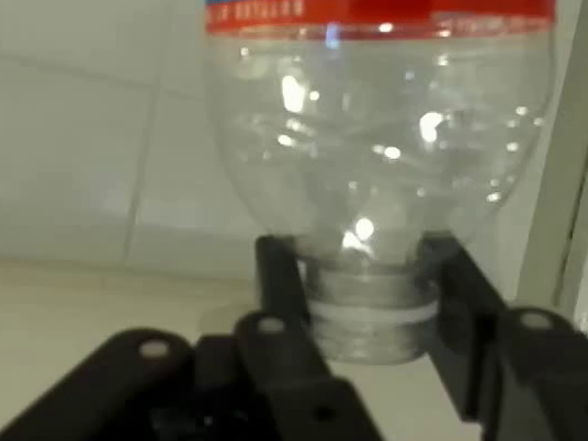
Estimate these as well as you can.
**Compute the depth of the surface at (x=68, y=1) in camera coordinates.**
I'd say 0.433 meters.

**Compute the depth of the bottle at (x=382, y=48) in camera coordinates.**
I'd say 0.136 meters.

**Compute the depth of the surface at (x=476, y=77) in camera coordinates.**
I'd say 0.140 meters.

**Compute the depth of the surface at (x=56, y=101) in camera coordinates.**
I'd say 0.441 meters.

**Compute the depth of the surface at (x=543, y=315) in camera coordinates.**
I'd say 0.133 meters.

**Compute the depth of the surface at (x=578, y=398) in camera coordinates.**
I'd say 0.104 meters.

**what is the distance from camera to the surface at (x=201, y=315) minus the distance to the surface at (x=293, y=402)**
About 0.377 meters.

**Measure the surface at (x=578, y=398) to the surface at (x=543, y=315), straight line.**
Roughly 0.030 meters in a straight line.

